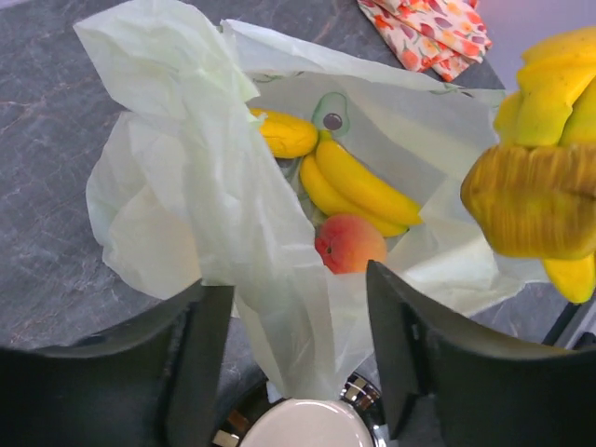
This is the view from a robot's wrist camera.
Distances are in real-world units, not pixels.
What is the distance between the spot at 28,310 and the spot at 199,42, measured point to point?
Somewhere around 30.8 cm.
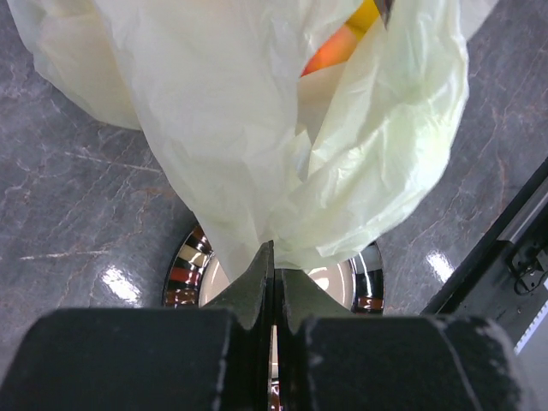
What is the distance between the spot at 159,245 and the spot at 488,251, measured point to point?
Somewhere around 41.5 cm.
